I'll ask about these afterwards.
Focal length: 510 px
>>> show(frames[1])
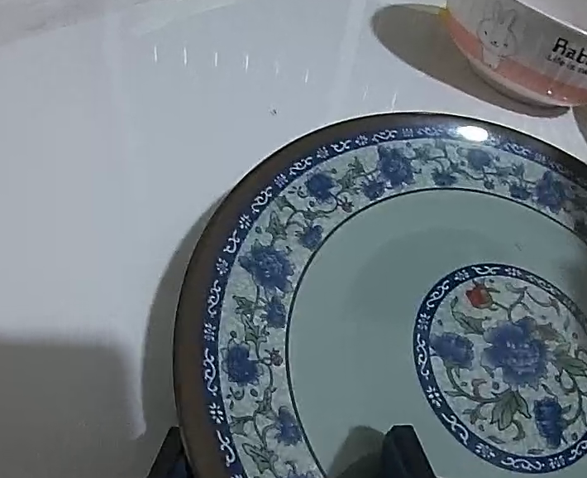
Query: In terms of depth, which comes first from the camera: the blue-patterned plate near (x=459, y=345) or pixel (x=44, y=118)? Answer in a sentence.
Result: Looking at the blue-patterned plate near (x=459, y=345) and pixel (x=44, y=118), the camera sits closer to the blue-patterned plate near (x=459, y=345).
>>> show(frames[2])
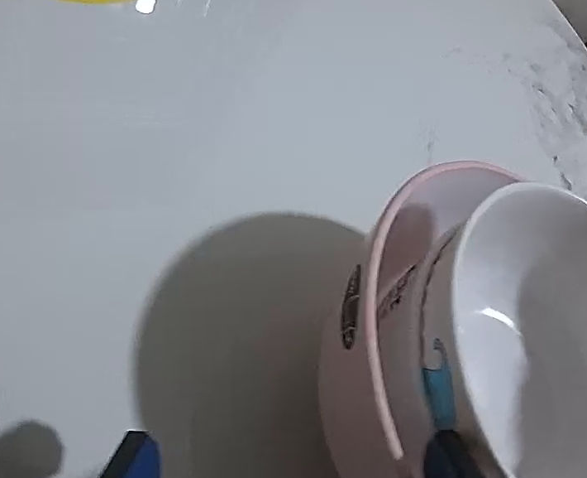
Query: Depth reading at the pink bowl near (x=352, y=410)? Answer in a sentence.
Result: Along the camera's viewing axis, the pink bowl near (x=352, y=410) is 12 centimeters out.
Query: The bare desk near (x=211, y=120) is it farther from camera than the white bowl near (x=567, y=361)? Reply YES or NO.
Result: YES
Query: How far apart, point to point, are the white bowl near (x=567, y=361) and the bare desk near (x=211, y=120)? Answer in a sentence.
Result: distance from the white bowl near (x=567, y=361) to the bare desk near (x=211, y=120) is roughly 19 centimeters
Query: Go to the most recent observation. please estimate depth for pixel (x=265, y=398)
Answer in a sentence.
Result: Seen from the camera, pixel (x=265, y=398) lies at a depth of 18 centimeters.
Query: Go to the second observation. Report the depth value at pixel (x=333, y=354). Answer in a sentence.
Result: Pixel (x=333, y=354) appears at a camera distance of 14 centimeters.
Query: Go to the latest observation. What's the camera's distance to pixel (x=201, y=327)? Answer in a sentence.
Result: Pixel (x=201, y=327) sits 19 centimeters from the camera.
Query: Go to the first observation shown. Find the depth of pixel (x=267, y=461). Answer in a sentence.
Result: Relative to the camera, pixel (x=267, y=461) sits at a depth of 11 centimeters.
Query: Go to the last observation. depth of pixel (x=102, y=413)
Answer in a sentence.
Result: From where the picture was taken, pixel (x=102, y=413) is about 15 centimeters away.
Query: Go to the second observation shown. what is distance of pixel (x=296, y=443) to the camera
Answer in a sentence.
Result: The distance from the camera to pixel (x=296, y=443) is 18 centimeters.
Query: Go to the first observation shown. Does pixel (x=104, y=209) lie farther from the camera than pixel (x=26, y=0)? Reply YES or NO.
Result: NO
